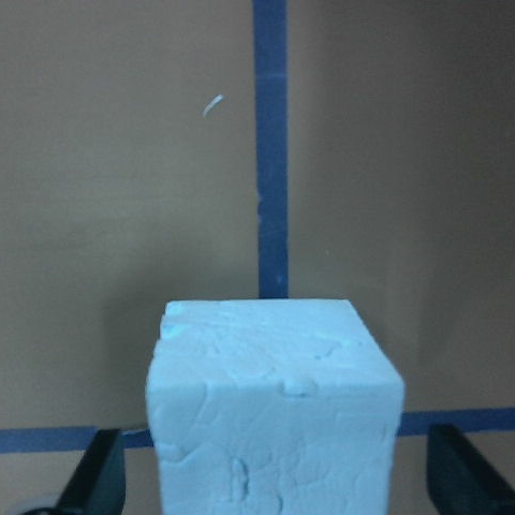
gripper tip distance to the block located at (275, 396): 0.055 m
